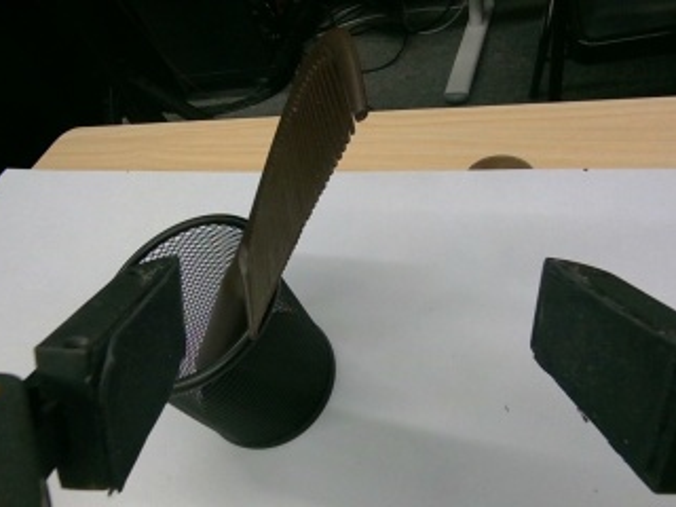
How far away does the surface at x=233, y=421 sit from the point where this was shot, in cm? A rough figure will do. 22 centimetres
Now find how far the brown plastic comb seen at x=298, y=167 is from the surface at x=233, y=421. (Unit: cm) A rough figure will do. 14 centimetres
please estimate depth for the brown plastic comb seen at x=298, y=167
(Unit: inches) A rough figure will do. 5 inches
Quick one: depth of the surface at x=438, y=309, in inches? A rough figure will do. 11 inches
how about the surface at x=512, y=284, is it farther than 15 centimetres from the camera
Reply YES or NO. YES
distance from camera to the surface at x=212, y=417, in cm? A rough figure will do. 21 centimetres
